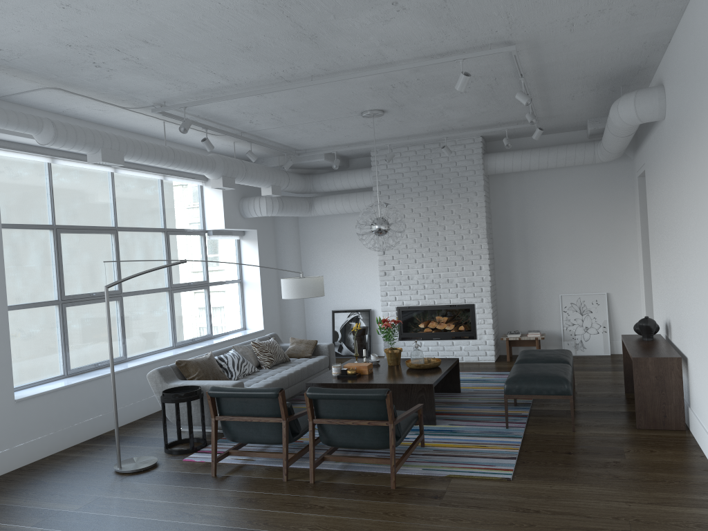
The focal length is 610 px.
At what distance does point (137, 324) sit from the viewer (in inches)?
962

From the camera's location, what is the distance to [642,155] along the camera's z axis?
24.3 ft

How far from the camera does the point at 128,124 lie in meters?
6.62

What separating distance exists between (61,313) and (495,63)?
16.0 feet

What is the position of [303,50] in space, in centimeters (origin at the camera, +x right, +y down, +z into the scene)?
(-38, -163, 465)

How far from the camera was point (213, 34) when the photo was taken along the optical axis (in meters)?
4.20

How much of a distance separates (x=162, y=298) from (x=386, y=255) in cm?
1899

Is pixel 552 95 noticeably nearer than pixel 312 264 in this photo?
Yes

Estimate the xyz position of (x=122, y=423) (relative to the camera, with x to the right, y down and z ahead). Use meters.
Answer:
(-2.48, 1.69, 6.55)

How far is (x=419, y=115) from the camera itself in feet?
23.4

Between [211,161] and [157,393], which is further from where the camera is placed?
[211,161]

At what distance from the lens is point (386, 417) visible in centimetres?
440

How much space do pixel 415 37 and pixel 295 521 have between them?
346cm

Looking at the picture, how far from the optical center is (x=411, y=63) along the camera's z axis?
4.98m

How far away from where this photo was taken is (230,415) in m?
4.83

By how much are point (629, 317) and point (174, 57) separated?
7017 mm

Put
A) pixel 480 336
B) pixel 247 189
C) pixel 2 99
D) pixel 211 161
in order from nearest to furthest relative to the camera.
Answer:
pixel 2 99, pixel 211 161, pixel 480 336, pixel 247 189

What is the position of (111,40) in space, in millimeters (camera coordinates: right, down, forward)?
(-1652, -1534, 4181)

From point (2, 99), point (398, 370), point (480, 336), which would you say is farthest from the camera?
point (480, 336)

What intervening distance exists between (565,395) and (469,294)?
359 centimetres

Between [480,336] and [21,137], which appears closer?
[21,137]

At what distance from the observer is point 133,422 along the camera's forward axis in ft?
22.0

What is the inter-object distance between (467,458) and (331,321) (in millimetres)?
5603
